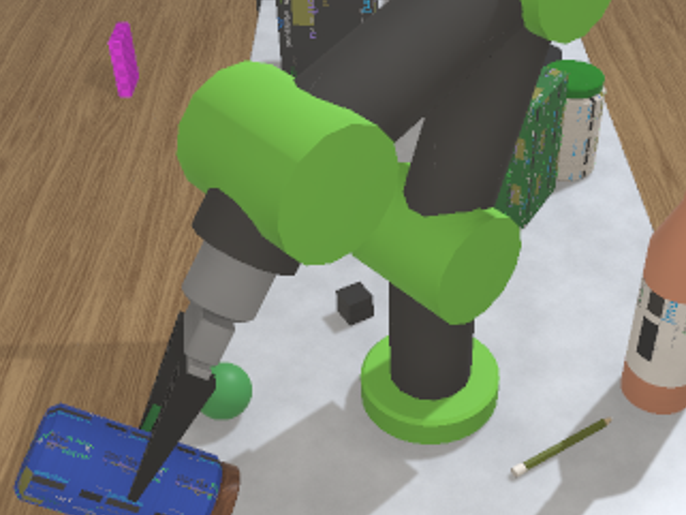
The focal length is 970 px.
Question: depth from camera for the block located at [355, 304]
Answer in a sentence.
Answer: Seen from the camera, the block located at [355, 304] lies at a depth of 41.9in.

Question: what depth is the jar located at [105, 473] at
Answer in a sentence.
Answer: Relative to the camera, the jar located at [105, 473] sits at a depth of 28.0in.

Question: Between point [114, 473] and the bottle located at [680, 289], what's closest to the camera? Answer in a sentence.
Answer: Out of point [114, 473] and the bottle located at [680, 289], closest to the camera is point [114, 473].

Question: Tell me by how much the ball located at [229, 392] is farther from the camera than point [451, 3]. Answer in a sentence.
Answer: From the viewpoint, the ball located at [229, 392] is farther than point [451, 3] by approximately 9.7in.

